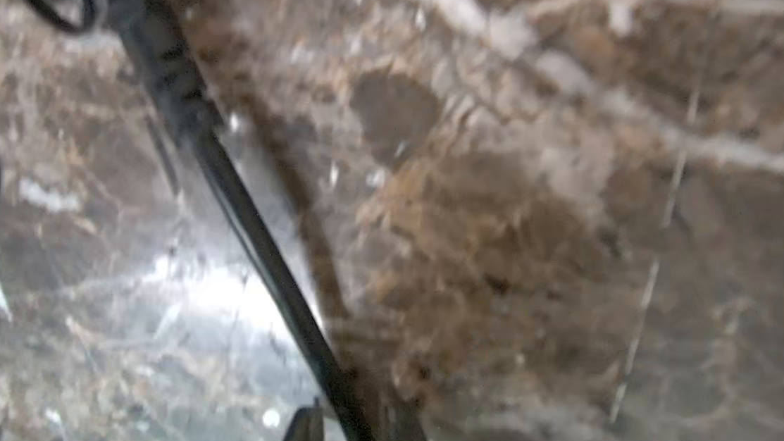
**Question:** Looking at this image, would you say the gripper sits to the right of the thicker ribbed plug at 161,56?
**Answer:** Yes

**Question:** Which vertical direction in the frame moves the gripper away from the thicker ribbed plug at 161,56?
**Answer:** Down

